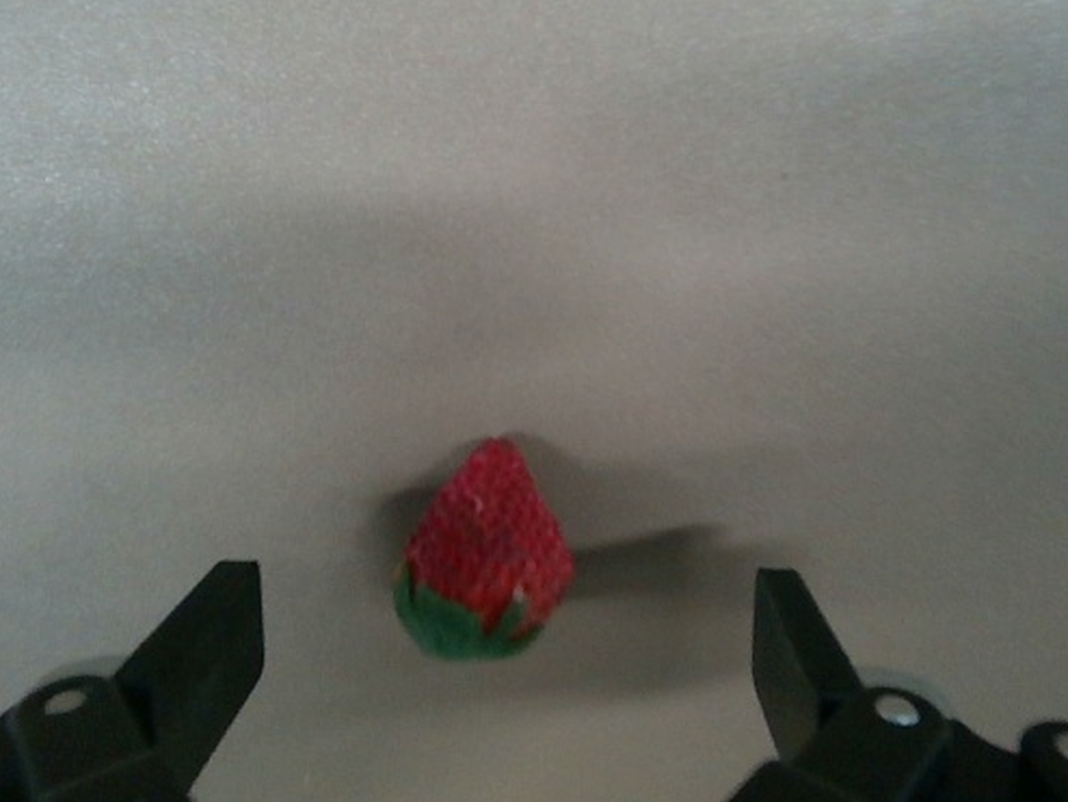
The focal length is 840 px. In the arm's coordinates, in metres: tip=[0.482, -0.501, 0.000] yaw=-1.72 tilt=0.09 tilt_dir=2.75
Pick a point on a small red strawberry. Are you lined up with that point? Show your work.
Small red strawberry: at (485, 573)
Going straight down, the gripper lands at: (509, 620)
Gap right in the picture ~ -0.003 m
Gap up in the picture ~ 0.017 m
Picture right, in the arm's axes = (cos(yaw), sin(yaw)) = (cos(-1.72), sin(-1.72)) = (-0.149, -0.989)
Picture up, in the arm's axes = (-sin(yaw), cos(yaw)) = (0.989, -0.149)
Move = gap right * picture right + gap up * picture up = -0.003 * (-0.149, -0.989) + 0.017 * (0.989, -0.149) = (0.017, 0.000) m
New position = tip + move = (0.482, -0.501) + (0.017, 0.000) = (0.499, -0.501) m
Distance to move = sqrt(0.017**2 + 0.000**2) = 0.017 m
Lined up (within 0.02 m)? 0.017 < 0.02, so yes
